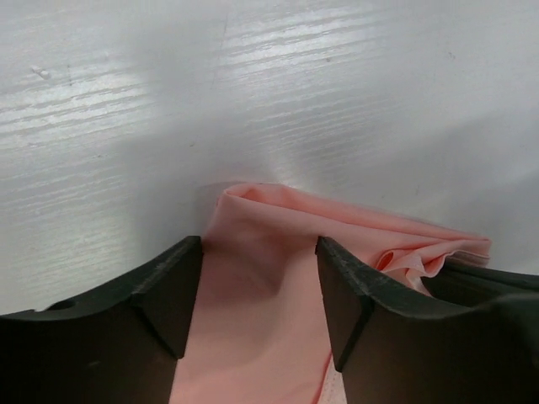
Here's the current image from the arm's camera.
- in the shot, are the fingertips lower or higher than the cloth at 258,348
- higher
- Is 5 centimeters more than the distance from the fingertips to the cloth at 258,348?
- no
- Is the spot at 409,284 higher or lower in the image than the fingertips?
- lower
